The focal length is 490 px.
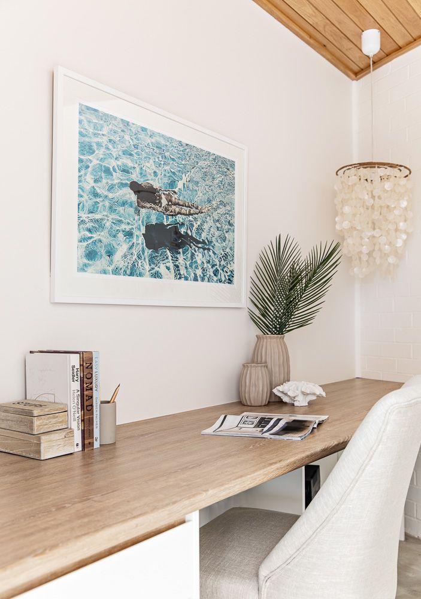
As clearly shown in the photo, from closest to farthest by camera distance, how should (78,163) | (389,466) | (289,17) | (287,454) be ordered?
(389,466) < (287,454) < (78,163) < (289,17)

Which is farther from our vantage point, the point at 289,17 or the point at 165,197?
the point at 289,17

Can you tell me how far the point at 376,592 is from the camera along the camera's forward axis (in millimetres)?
1038

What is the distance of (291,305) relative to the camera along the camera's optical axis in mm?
1984

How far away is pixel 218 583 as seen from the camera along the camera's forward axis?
42.1 inches

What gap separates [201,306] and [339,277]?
1.13 metres

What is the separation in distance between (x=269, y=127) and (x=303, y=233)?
536mm

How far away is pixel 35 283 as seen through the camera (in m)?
1.35

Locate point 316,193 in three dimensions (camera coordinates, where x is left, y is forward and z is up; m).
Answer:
(-0.55, 2.54, 0.55)

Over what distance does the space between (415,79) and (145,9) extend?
158 cm

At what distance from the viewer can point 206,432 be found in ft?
4.64

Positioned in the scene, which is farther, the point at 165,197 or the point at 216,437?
the point at 165,197

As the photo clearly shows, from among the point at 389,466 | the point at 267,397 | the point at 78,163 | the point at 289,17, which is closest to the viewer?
the point at 389,466

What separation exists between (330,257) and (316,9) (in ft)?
3.95

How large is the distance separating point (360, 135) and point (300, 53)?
61 cm

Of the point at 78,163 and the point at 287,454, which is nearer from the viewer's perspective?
the point at 287,454

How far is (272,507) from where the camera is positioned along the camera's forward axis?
167 cm

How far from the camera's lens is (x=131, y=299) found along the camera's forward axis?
1.58m

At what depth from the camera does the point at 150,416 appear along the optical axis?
5.41 ft

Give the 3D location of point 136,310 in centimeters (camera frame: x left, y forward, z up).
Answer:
(24, 161, -4)

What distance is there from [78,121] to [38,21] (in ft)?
0.92

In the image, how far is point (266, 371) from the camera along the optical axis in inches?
73.5

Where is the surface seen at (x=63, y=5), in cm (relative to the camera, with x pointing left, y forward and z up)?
(43, 145, 87)
